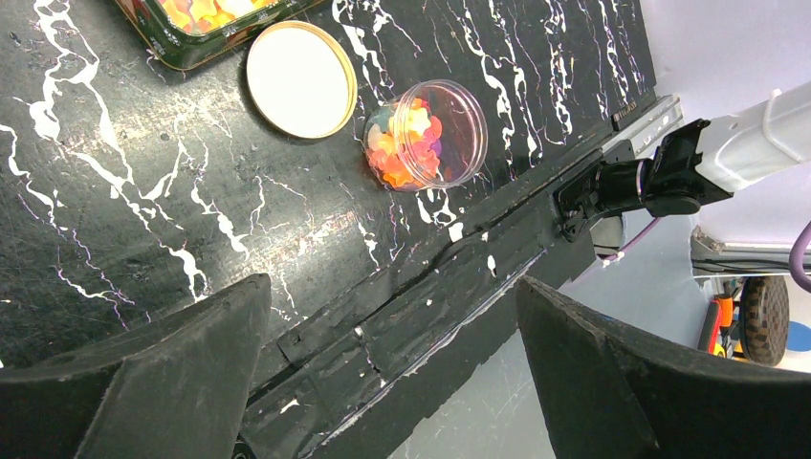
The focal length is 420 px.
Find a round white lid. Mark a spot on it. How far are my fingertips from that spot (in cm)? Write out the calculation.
Where the fingertips would meet: at (391, 282), depth ≈ 14.9 cm
Round white lid: at (302, 83), depth ≈ 31.0 cm
Forward = object depth - fingertip depth = 31.0 - 14.9 = 16.1 cm
Right of the fingertips ≈ -6.9 cm
Down from the fingertips ≈ -13.0 cm
Straight-line distance = √(forward² + right² + down²) = √(16.1² + (-6.9)² + (-13.0)²) = 21.8 cm
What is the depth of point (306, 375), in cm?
32.1
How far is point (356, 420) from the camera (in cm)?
34.0
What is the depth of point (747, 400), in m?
0.051
